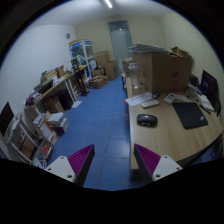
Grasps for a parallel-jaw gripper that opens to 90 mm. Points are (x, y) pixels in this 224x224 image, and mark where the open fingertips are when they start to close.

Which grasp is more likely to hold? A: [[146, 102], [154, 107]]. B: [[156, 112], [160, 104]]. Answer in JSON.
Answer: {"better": "A", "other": "misses"}

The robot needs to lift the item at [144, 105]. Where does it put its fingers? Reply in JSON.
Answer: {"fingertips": [[144, 101], [150, 109]]}

